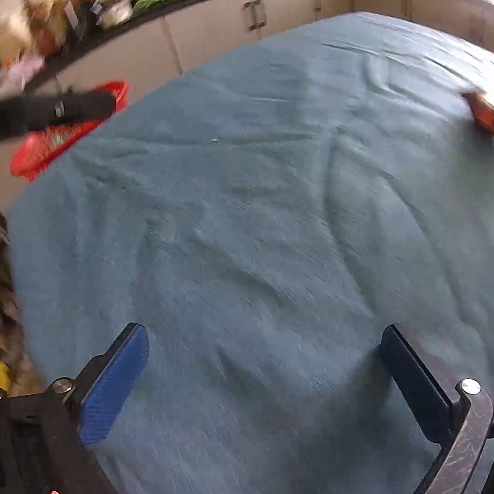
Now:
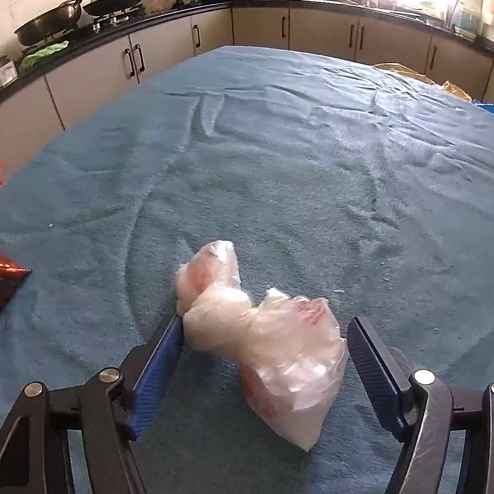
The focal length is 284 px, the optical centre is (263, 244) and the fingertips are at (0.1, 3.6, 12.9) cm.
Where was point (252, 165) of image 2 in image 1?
[432, 126]
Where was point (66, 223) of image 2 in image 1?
[236, 141]
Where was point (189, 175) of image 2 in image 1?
[375, 120]
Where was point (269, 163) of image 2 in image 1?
[445, 127]
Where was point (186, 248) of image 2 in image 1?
[386, 187]
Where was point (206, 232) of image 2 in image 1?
[406, 177]
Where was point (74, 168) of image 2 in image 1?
[235, 93]
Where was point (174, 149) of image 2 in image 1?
[351, 93]
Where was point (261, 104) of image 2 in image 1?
[423, 73]
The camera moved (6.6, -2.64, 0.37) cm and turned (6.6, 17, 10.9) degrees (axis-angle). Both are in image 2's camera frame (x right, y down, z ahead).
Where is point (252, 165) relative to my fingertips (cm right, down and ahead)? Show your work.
Match in image 1: (432, 126)
Lens distortion: too large to triangulate
Estimated depth: about 21.8 cm
Right of the camera = (x - centre x) * depth / focal length = (252 - 263) * 21.8 / 284 = -0.8 cm
Down from the camera = (y - centre y) * depth / focal length = (165 - 244) * 21.8 / 284 = -6.1 cm
From the fingertips = (right, down, depth) - fingertips = (-0.8, -6.1, 21.8) - (0.1, 3.6, 12.9) = (-0.9, -9.7, 8.9) cm
Would closing now pinch that exact spot? no
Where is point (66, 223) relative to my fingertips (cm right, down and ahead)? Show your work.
Match in image 1: (236, 141)
Lens distortion: too large to triangulate
Estimated depth: about 18.3 cm
Right of the camera: about -15.5 cm
Down from the camera: about -1.6 cm
From the fingertips = (right, down, depth) - fingertips = (-15.5, -1.6, 18.3) - (0.1, 3.6, 12.9) = (-15.6, -5.2, 5.4) cm
Would closing now pinch that exact spot? no
